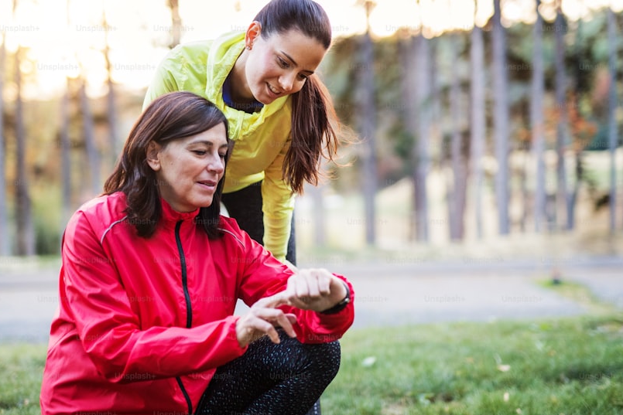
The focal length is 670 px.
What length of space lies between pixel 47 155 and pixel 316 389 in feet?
81.3

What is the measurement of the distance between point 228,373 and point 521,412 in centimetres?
176

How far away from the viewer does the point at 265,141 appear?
2.75 meters

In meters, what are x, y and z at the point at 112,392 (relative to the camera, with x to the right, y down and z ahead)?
(-0.60, 0.56, 2.03)

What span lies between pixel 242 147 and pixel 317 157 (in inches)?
12.3

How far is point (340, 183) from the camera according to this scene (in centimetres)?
2658

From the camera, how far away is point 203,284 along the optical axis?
223 cm

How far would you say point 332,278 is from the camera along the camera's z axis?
1.99 meters

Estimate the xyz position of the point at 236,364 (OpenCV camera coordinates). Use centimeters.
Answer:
(-26, 54, 230)

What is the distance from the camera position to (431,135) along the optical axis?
22.7 m

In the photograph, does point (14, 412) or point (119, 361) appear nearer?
point (119, 361)

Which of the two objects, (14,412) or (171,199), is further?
(14,412)

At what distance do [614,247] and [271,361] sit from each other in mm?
12899

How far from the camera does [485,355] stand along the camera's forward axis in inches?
186

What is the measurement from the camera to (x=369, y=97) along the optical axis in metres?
16.9

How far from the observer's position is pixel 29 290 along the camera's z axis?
996cm

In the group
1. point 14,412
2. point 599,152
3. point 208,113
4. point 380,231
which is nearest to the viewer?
point 208,113

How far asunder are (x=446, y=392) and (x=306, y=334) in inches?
81.4

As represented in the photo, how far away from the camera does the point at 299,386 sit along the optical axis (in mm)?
2206

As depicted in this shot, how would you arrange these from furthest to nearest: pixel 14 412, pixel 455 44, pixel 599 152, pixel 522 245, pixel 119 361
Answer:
1. pixel 599 152
2. pixel 455 44
3. pixel 522 245
4. pixel 14 412
5. pixel 119 361

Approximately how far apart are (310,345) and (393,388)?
78.2 inches

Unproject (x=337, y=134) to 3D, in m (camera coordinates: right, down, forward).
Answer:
(0.11, -0.31, 2.84)

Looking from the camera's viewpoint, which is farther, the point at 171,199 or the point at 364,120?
the point at 364,120
